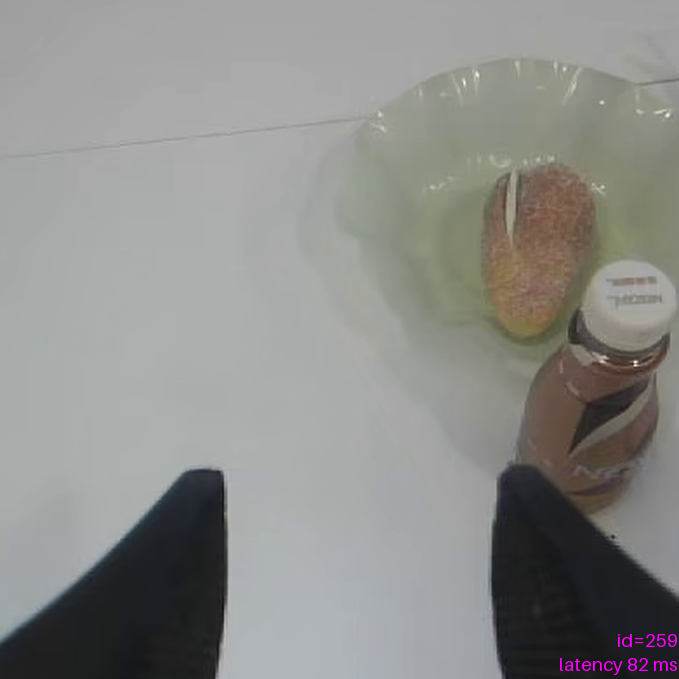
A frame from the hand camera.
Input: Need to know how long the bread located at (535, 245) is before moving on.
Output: Around 9.9 cm long.
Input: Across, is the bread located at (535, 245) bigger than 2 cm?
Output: Yep
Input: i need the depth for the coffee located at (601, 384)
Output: Looks like 33.7 cm.
